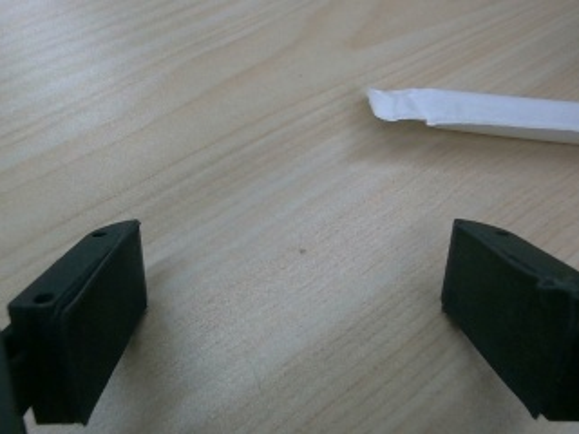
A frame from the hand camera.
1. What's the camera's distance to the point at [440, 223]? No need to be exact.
117 mm
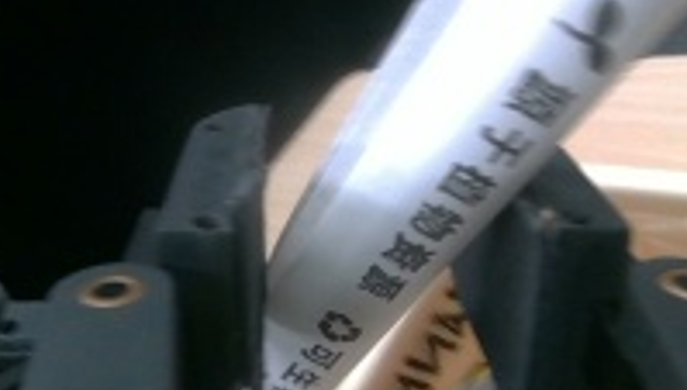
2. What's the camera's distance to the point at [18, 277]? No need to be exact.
1121 mm
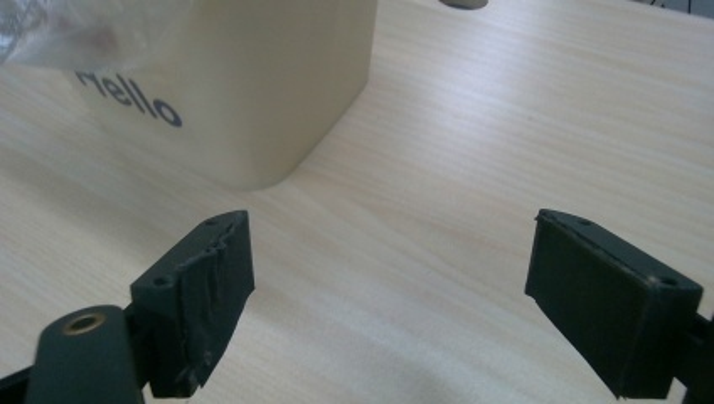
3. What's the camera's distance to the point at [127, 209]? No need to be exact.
192 mm
